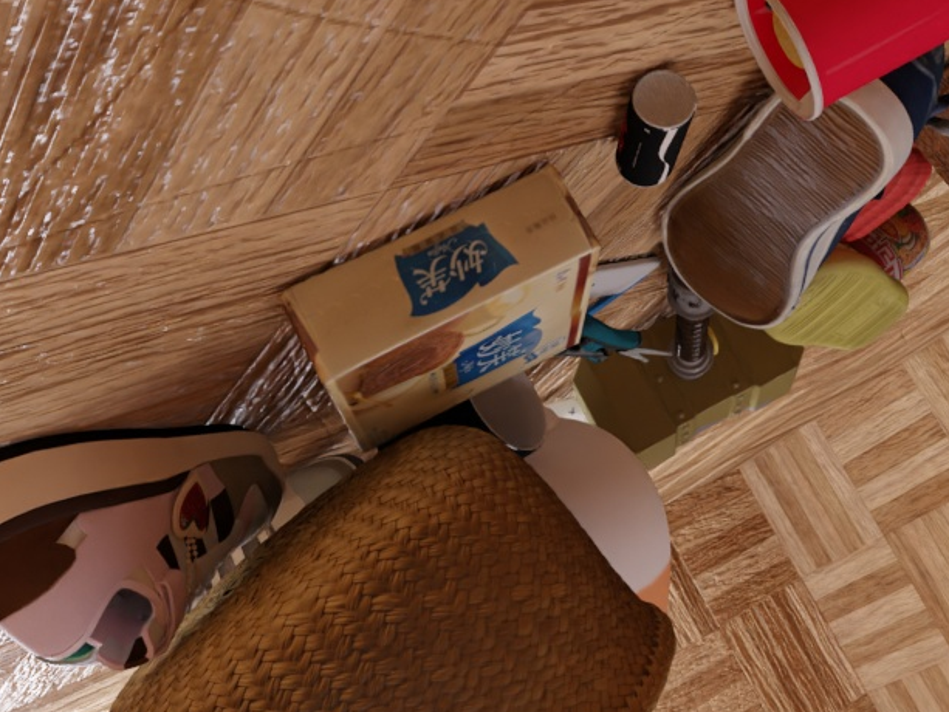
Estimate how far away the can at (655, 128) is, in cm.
70.5
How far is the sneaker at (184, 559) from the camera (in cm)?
102.2
